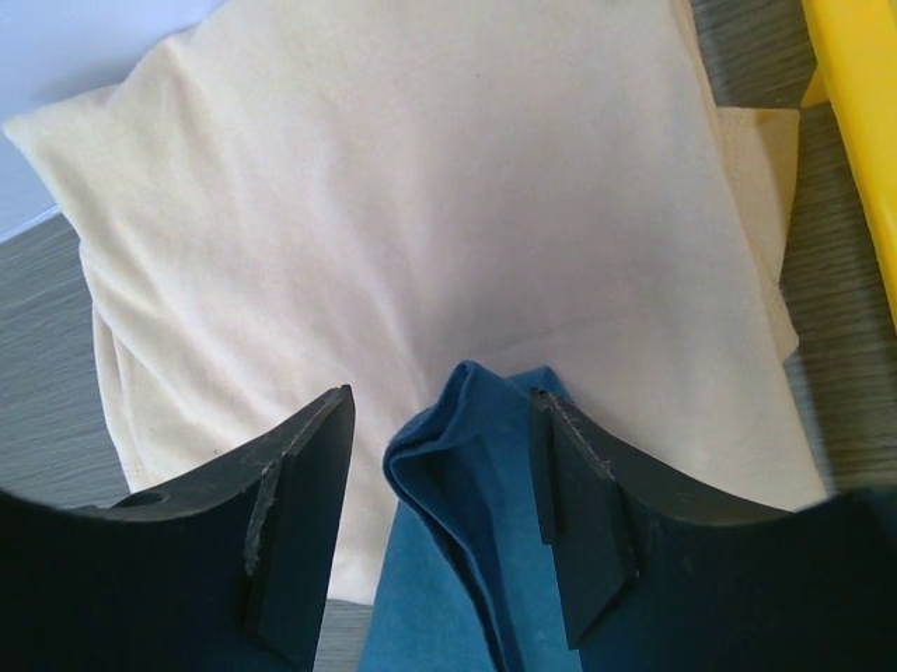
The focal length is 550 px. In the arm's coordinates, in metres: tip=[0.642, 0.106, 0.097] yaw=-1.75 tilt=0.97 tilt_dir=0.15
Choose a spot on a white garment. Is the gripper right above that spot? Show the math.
White garment: at (325, 195)
Spot straight below the gripper: (443, 400)
Offset right in the image ≈ -0.053 m
Offset up in the image ≈ 0.067 m
Image right, in the arm's axes = (cos(yaw), sin(yaw)) = (cos(-1.75), sin(-1.75)) = (-0.178, -0.984)
Image up, in the arm's axes = (-sin(yaw), cos(yaw)) = (0.984, -0.178)
Move = offset right × image right + offset up × image up = -0.053 × (-0.178, -0.984) + 0.067 × (0.984, -0.178) = (0.075, 0.040) m
New position = tip + move = (0.642, 0.106) + (0.075, 0.040) = (0.717, 0.146) m
Distance to move = √(0.075² + 0.040²) = 0.085 m
Lined up (within 0.02 m)? 0.085 ≥ 0.02, so no
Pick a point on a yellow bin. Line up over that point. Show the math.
Yellow bin: at (851, 31)
Spot straight below the gripper: (443, 400)
Offset right in the image ≈ 0.097 m
Offset up in the image ≈ 0.088 m
Image right, in the arm's axes = (cos(yaw), sin(yaw)) = (cos(-1.75), sin(-1.75)) = (-0.178, -0.984)
Image up, in the arm's axes = (-sin(yaw), cos(yaw)) = (0.984, -0.178)
Move = offset right × image right + offset up × image up = 0.097 × (-0.178, -0.984) + 0.088 × (0.984, -0.178) = (0.069, -0.111) m
New position = tip + move = (0.642, 0.106) + (0.069, -0.111) = (0.711, -0.005) m
Distance to move = √(0.069² + (-0.111)²) = 0.131 m
Lined up before moving (within 0.02 m)? 0.131 ≥ 0.02, so no
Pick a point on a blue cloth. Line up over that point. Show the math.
Blue cloth: at (468, 602)
Spot straight below the gripper: (443, 400)
Offset right in the image ≈ -0.004 m
Offset up in the image ≈ -0.068 m
Image right, in the arm's axes = (cos(yaw), sin(yaw)) = (cos(-1.75), sin(-1.75)) = (-0.178, -0.984)
Image up, in the arm's axes = (-sin(yaw), cos(yaw)) = (0.984, -0.178)
Move = offset right × image right + offset up × image up = -0.004 × (-0.178, -0.984) + (-0.068) × (0.984, -0.178) = (-0.066, 0.016) m
New position = tip + move = (0.642, 0.106) + (-0.066, 0.016) = (0.576, 0.122) m
Distance to move = √((-0.066)² + 0.016²) = 0.068 m
Lined up before moving (within 0.02 m)? 0.068 ≥ 0.02, so no
